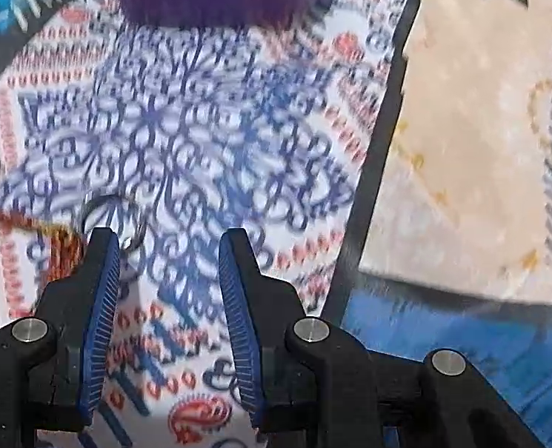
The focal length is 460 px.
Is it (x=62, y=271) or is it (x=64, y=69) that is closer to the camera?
(x=62, y=271)

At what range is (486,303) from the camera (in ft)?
0.442

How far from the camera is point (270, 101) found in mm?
155

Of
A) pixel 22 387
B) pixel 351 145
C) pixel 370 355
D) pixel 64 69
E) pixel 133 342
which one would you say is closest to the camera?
pixel 22 387

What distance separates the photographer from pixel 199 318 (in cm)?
13.2

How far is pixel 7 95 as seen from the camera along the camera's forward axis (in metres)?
0.162

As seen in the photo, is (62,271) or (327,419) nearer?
(327,419)

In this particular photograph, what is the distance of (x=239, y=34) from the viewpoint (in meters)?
0.181

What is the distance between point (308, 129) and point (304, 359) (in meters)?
0.094

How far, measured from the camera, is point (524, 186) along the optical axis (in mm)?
191

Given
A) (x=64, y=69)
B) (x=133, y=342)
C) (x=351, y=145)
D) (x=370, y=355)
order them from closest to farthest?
(x=370, y=355) → (x=133, y=342) → (x=351, y=145) → (x=64, y=69)

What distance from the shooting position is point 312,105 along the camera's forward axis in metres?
0.158

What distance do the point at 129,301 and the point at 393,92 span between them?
120 millimetres

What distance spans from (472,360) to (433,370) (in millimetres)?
60

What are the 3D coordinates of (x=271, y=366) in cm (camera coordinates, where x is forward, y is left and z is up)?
(8.0, 0.0, -2.6)

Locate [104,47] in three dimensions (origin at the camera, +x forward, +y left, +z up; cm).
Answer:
(18.9, 7.8, 8.1)

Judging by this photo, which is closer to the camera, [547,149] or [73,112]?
[73,112]

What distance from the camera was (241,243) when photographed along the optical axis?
11.6 centimetres

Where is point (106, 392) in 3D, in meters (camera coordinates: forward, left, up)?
(0.113, 0.043, -0.048)

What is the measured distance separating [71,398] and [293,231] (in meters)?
0.089

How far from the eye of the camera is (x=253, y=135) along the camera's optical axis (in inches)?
5.92

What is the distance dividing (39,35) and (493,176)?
0.695ft
